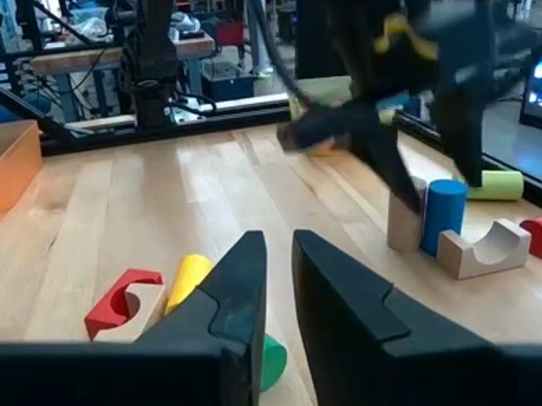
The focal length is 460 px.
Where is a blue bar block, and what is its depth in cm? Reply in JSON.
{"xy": [445, 194], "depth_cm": 36.1}
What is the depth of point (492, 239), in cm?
36.6
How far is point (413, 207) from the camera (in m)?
0.324
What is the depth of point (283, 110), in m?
0.774
